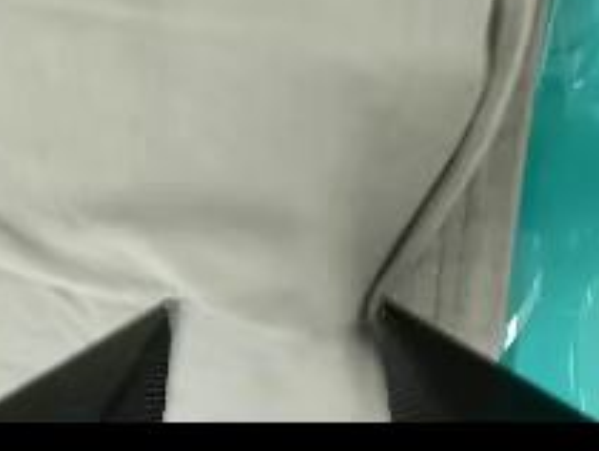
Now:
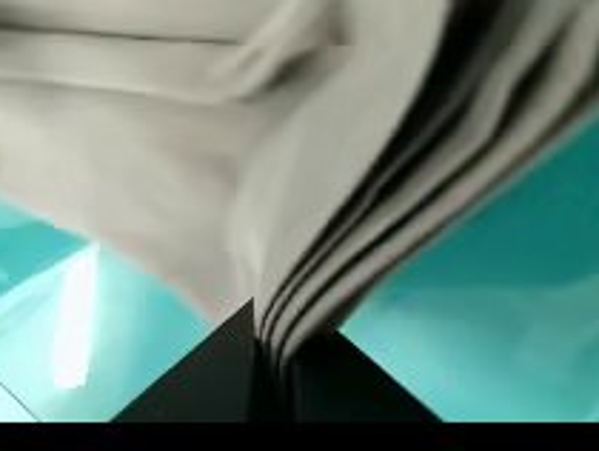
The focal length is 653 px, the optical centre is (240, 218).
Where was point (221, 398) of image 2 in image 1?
on the gripper
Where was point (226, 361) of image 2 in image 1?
on the gripper
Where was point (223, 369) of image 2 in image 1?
on the gripper
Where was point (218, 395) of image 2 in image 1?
on the gripper
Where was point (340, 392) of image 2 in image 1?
on the gripper
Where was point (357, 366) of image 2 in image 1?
on the gripper
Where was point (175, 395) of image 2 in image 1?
on the gripper
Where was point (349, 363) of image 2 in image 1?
on the gripper
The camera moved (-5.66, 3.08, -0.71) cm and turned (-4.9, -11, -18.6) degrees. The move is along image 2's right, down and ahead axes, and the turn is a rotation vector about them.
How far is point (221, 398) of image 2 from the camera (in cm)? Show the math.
Same point in image 1: it moves with the camera, so can't triangulate
Depth by eye ≈ 11.2 cm
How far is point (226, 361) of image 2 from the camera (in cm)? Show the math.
Same point in image 1: it moves with the camera, so can't triangulate
Depth by eye ≈ 12.6 cm
